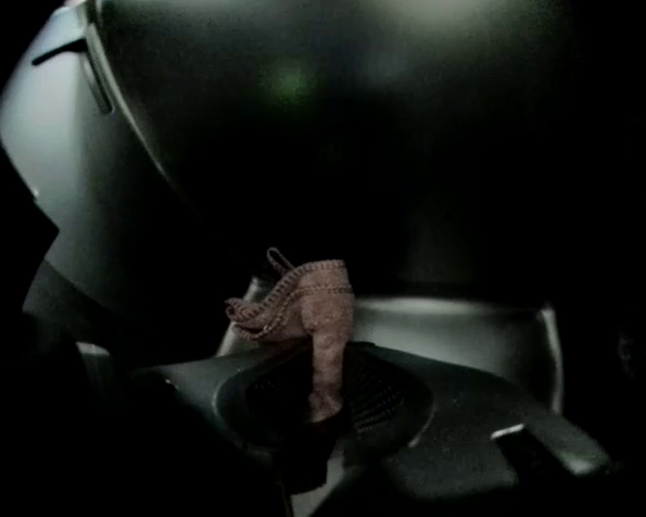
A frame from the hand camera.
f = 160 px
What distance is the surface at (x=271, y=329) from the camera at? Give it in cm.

10.3 centimeters

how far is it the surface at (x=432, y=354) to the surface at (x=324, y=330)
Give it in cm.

7.9 centimeters

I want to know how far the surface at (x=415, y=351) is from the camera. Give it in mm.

97 millimeters

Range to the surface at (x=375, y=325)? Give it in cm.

11.7 centimeters

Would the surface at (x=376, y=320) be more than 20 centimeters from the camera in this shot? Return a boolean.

False

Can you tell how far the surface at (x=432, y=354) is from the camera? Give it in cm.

9.1 centimeters

